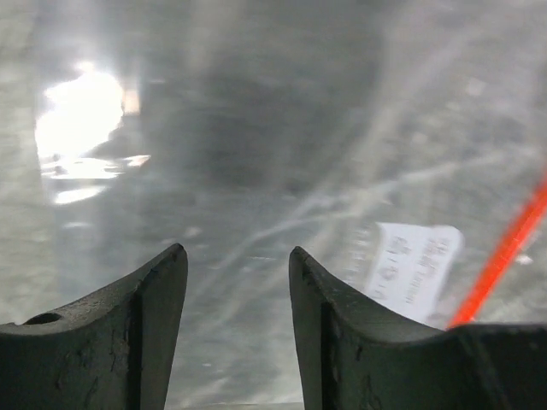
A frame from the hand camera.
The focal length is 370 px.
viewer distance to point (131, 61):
0.13 m.
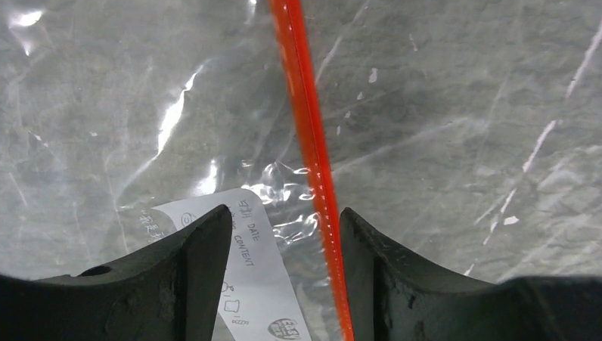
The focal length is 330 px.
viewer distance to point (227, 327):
0.23 m.
